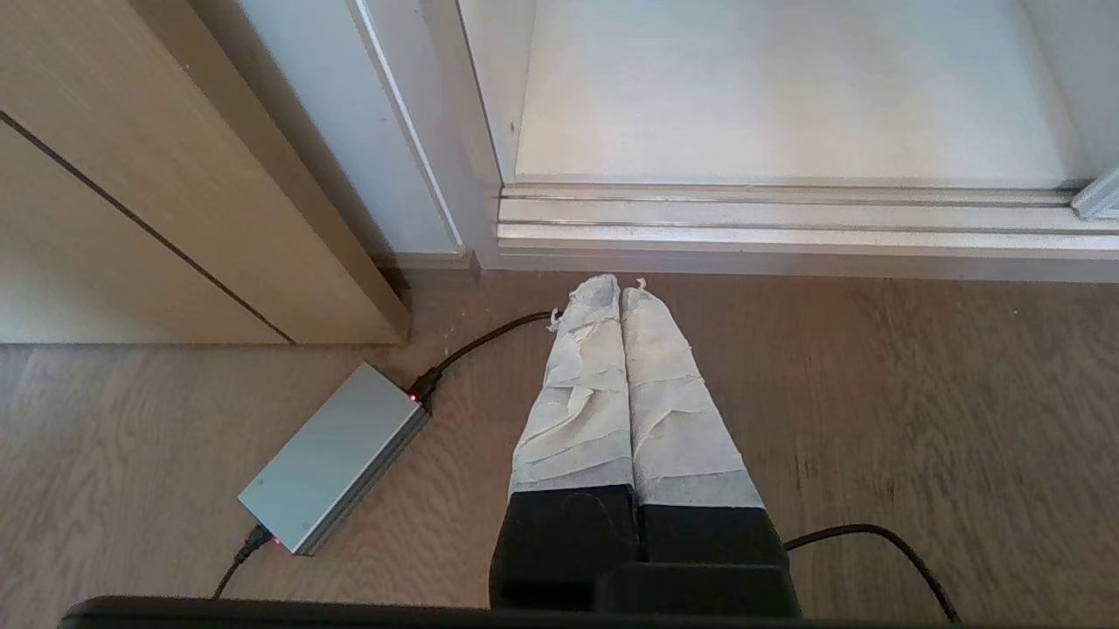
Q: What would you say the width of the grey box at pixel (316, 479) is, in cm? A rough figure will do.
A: 11 cm
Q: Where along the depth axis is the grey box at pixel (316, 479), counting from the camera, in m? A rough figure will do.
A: 0.66 m
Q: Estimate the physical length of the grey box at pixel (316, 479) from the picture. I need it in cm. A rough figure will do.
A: 21 cm
